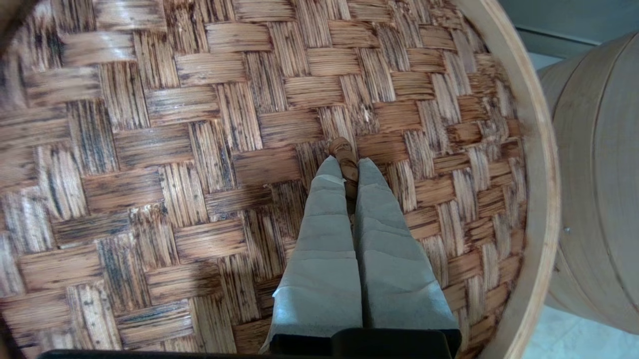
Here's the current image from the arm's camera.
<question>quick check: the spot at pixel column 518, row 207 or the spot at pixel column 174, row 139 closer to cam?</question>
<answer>The spot at pixel column 174, row 139</answer>
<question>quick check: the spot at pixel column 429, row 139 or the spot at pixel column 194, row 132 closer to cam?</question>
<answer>The spot at pixel column 194, row 132</answer>
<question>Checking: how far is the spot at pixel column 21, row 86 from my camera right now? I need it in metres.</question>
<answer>About 0.112 m</answer>
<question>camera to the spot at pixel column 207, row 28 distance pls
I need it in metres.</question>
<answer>About 0.128 m</answer>
